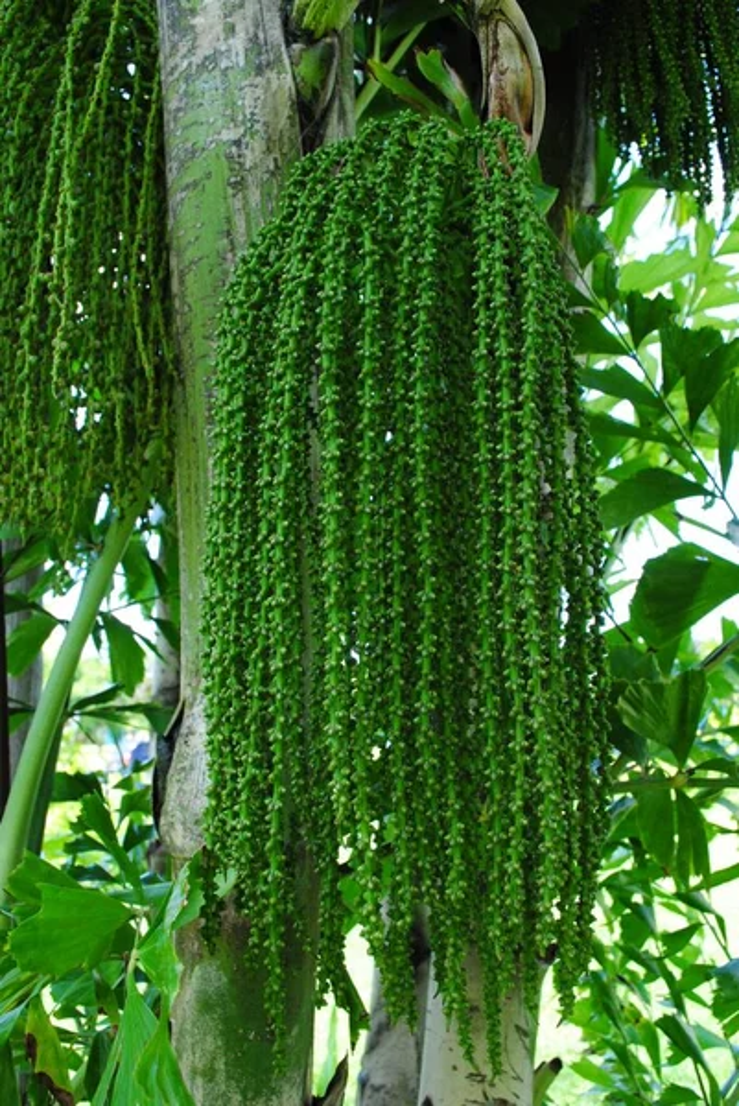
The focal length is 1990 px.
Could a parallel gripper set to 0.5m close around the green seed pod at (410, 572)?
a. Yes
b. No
a
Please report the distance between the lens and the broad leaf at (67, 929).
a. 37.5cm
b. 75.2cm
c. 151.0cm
c
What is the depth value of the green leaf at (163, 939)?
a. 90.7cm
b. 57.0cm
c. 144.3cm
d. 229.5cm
c
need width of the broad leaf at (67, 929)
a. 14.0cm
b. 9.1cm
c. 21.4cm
b
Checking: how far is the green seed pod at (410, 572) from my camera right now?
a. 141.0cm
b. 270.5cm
a
